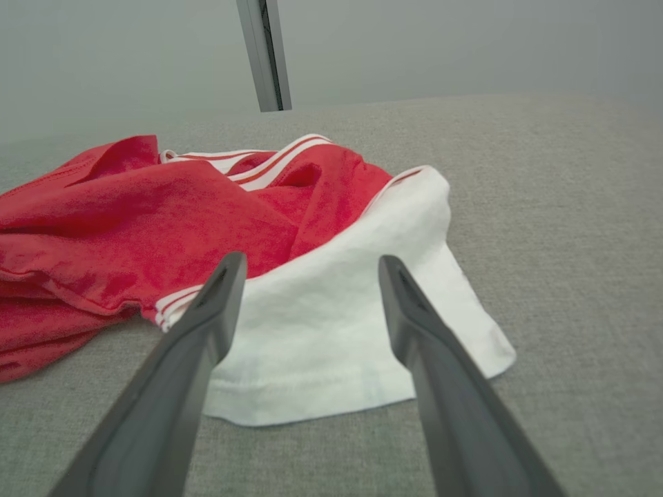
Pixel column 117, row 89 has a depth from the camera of 0.623 meters.
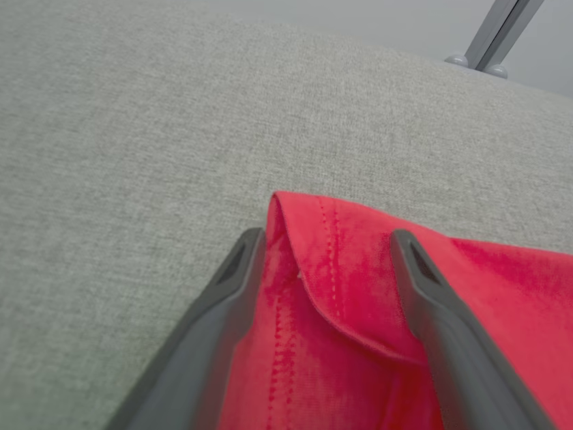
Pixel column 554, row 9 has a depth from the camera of 0.396 meters.
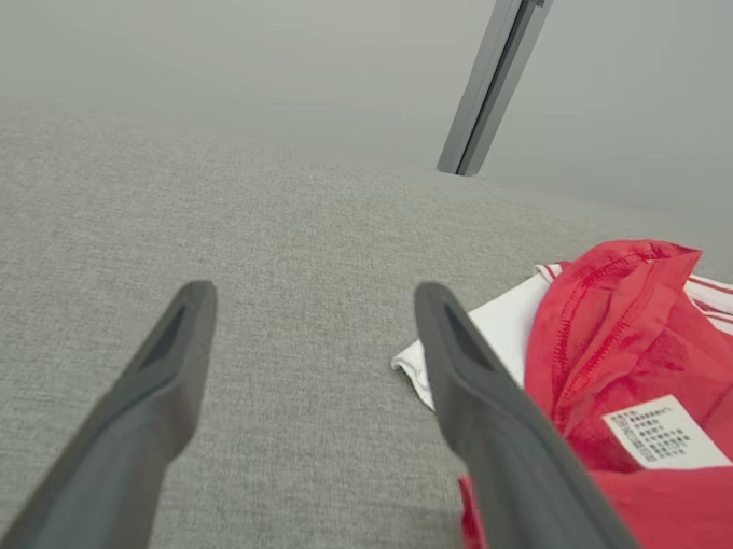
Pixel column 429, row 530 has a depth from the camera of 0.177 meters.
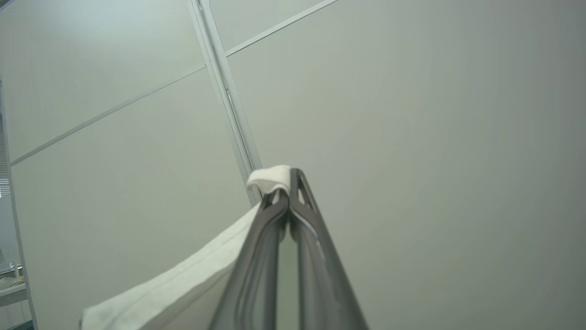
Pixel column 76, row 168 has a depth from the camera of 0.791 meters.
